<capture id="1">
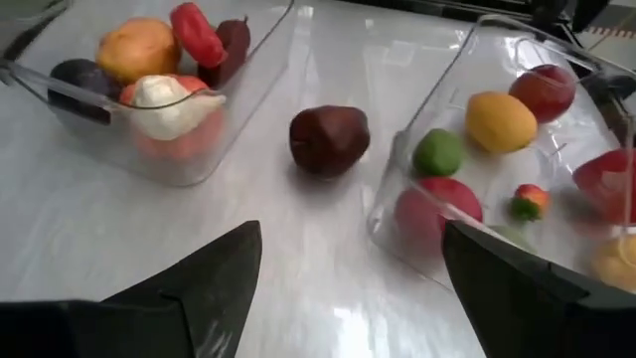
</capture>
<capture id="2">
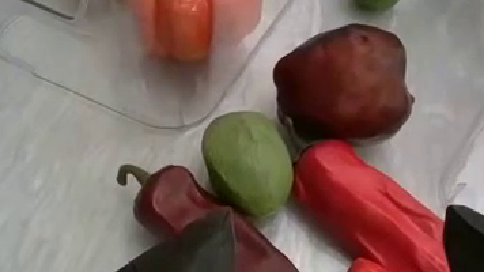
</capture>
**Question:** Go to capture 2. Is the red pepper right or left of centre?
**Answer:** Right.

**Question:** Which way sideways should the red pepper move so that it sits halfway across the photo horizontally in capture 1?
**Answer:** Right.

